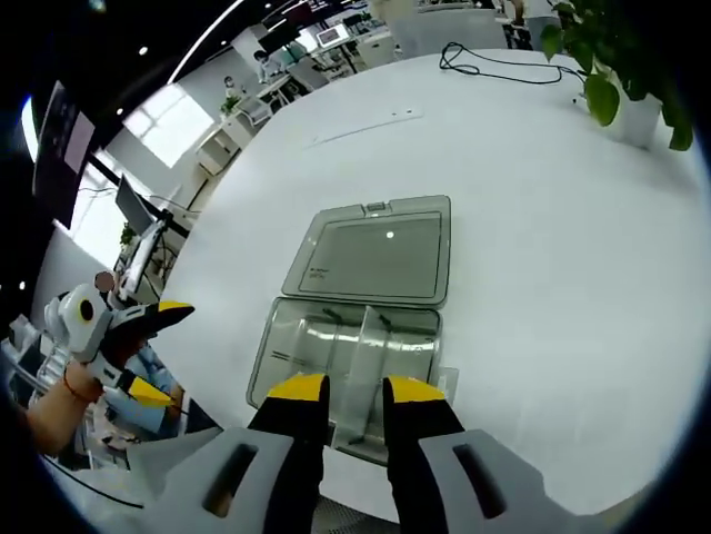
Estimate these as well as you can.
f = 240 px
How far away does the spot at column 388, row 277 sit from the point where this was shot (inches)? Estimated at 8.1 in.
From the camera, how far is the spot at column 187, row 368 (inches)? Its depth is about 12.9 in.
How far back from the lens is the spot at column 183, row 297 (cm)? Depth: 44.9 cm.
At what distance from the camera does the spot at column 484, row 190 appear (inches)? 9.0 in from the camera.
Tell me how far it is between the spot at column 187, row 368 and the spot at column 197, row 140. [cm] 541.7 cm
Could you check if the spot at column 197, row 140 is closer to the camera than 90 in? No.
